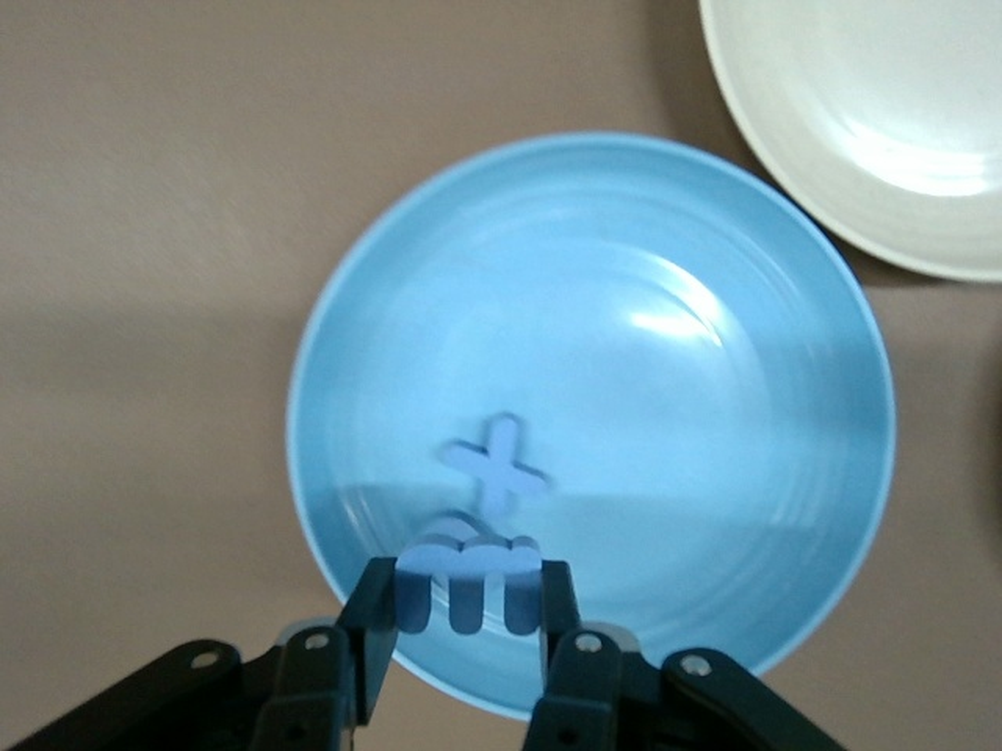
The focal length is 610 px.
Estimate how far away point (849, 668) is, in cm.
23.6
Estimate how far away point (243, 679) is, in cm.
11.1
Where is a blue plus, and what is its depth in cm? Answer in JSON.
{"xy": [503, 477], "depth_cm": 21.9}
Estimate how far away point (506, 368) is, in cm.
21.7
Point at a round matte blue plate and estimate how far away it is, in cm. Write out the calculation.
Pixel: (617, 293)
Edge pixels: (305, 330), (893, 450)
Apparent size = √((893 - 305)² + (450 - 330)²) = 600 px
Real size ≈ 19.2 cm
Distance = focal length · real size / apparent size = 610 · 19.2 / 600 = 19.5 cm
